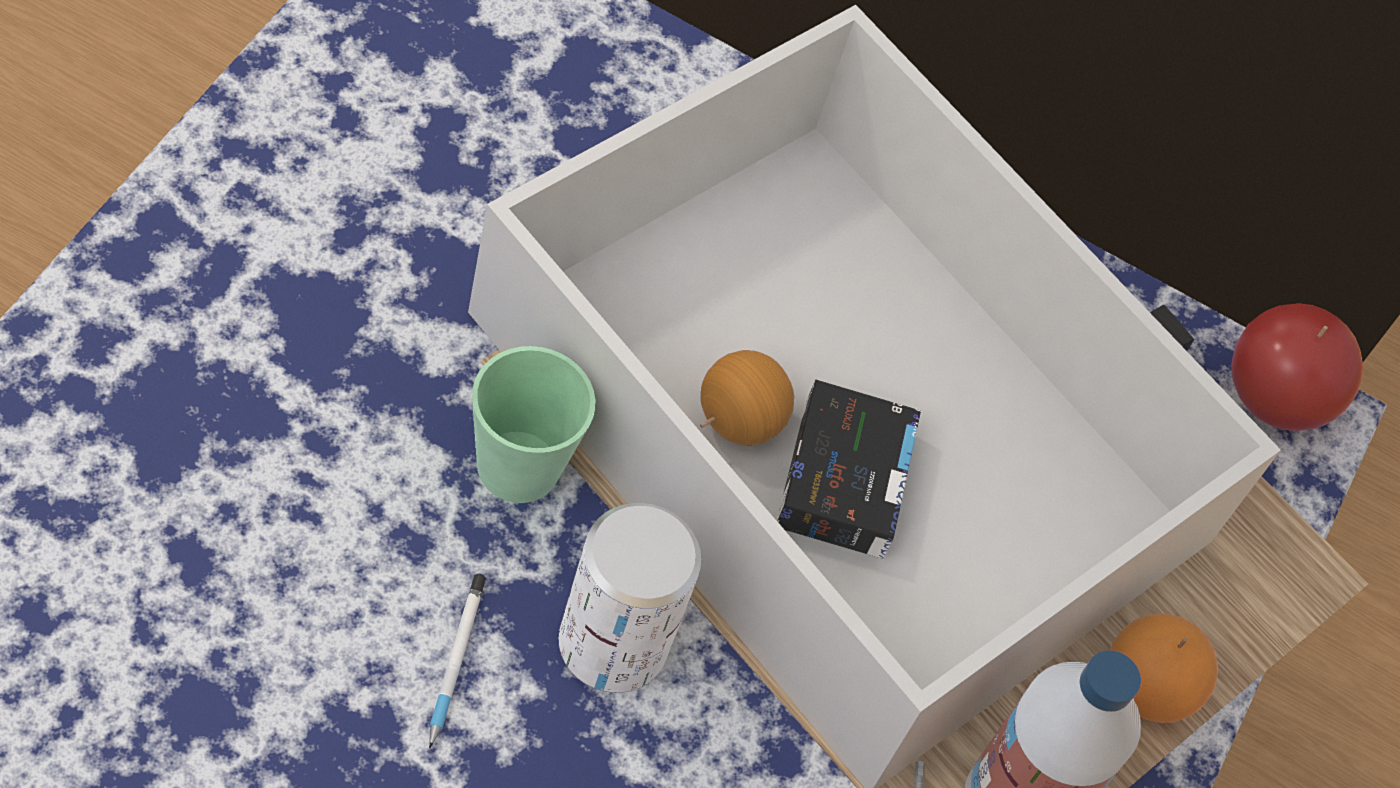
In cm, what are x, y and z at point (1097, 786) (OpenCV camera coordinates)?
(22.1, 21.8, 136.2)

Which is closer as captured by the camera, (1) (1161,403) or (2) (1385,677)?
(1) (1161,403)

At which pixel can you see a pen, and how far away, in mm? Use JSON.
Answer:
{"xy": [456, 657], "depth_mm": 1439}

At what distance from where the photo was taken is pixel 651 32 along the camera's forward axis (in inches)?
67.66

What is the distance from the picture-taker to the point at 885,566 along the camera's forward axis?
1525 millimetres

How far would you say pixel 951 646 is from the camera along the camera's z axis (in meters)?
1.504

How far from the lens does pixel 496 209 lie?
1469mm

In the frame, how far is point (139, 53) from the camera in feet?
7.852

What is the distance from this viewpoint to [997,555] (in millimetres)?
1543

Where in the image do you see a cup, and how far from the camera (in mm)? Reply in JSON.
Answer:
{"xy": [530, 416], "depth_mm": 1517}

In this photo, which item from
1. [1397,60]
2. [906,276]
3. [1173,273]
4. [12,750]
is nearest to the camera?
[12,750]

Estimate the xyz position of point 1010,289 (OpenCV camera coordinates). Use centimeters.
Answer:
(20.3, -6.8, 160.4)

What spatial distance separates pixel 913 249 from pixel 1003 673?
0.344 metres

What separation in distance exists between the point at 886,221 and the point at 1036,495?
223 millimetres

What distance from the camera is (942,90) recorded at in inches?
79.77

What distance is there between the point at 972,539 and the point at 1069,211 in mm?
585

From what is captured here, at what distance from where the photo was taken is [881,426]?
1543 millimetres

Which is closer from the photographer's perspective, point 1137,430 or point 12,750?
point 12,750

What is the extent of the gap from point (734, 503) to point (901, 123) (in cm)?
33.7
